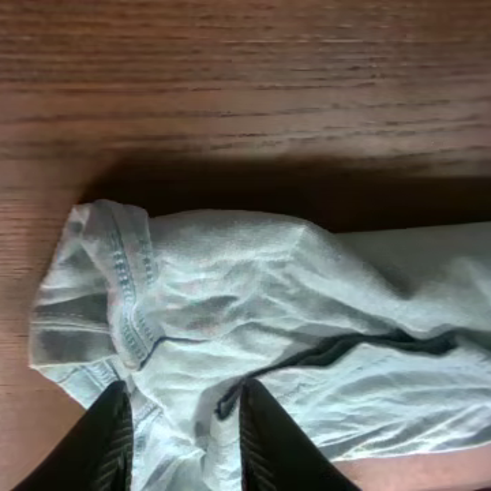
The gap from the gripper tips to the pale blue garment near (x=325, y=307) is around 7.4 cm.
